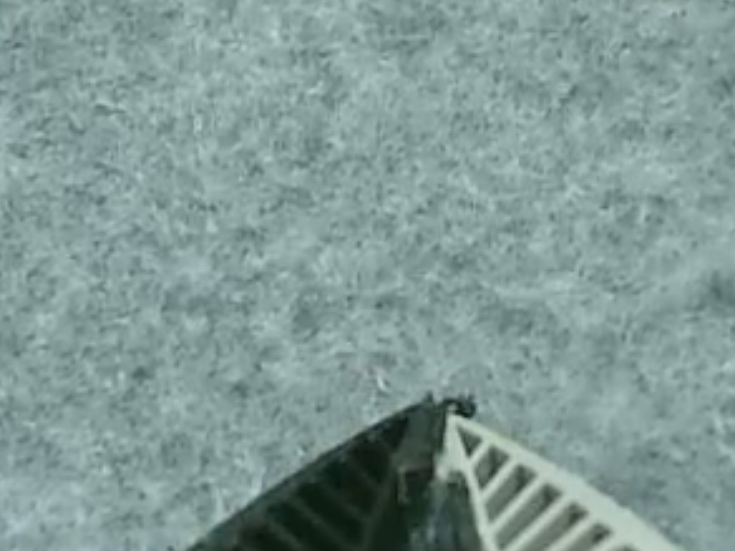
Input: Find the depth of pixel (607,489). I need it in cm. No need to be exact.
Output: I'd estimate 15 cm.
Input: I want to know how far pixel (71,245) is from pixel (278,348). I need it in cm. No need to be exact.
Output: Estimated: 4 cm.
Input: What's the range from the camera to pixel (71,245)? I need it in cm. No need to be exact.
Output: It's about 18 cm away.
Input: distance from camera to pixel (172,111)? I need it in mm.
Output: 180 mm.
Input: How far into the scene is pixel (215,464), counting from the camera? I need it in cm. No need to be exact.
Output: Estimated at 17 cm.
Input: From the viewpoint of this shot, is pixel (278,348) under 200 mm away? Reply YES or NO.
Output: YES.
